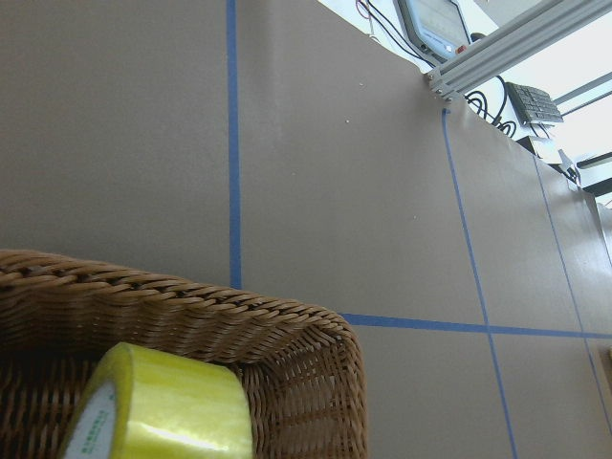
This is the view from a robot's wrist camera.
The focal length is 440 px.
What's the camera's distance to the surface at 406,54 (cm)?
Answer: 94.6 centimeters
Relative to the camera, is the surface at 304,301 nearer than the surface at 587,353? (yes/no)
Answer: yes
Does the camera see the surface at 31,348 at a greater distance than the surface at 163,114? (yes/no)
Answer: no
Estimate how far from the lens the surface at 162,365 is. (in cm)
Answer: 20.4 centimeters
